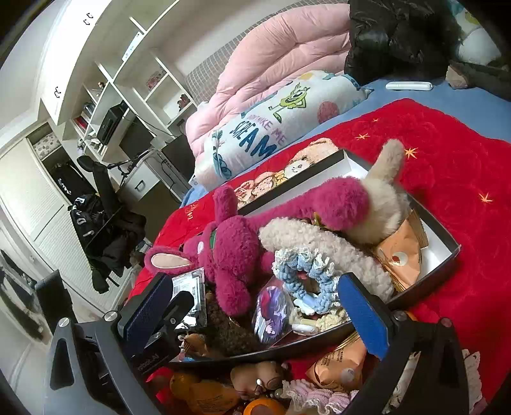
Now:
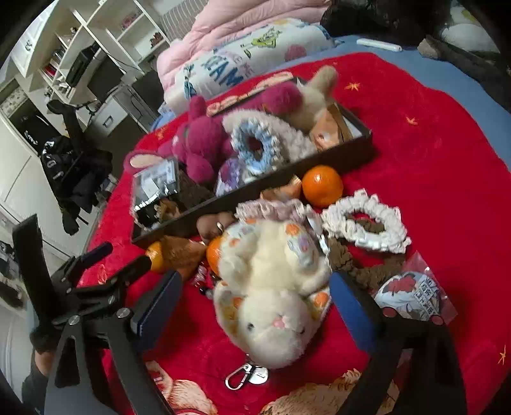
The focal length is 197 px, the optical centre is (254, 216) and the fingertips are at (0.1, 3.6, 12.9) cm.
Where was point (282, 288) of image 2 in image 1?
out of view
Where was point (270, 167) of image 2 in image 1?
[328, 311]
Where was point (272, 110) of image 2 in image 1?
[330, 225]
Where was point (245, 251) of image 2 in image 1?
out of view
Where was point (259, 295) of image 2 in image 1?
out of view
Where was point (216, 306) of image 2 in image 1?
out of view
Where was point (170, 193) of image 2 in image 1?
[195, 327]
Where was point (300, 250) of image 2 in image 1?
out of view
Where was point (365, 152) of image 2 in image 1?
[448, 269]
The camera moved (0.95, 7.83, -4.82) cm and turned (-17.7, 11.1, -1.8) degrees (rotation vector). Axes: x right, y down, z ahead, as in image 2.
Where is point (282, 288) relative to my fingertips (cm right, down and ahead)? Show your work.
In image 1: out of view, so can't triangulate
Depth ≈ 11.8 cm
Right of the camera ≈ 1.7 cm
Down from the camera ≈ 4.5 cm
Offset = (right, down, depth) - fingertips = (1.7, 4.5, 11.8) - (0.1, 3.6, 12.9) = (1.6, 0.9, -1.1) cm
Is that point where the fingertips would close? yes
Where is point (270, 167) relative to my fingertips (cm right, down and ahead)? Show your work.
In image 1: (328, 311)
Lens distortion: too large to triangulate
Depth ≈ 19.8 cm
Right of the camera = (x - centre x) * depth / focal length = (270 - 254) * 19.8 / 197 = 1.6 cm
Down from the camera = (y - centre y) * depth / focal length = (167 - 216) * 19.8 / 197 = -4.9 cm
Offset = (right, down, depth) - fingertips = (1.6, -4.9, 19.8) - (0.1, 3.6, 12.9) = (1.5, -8.5, 6.9) cm
Is that point where the fingertips would close? no
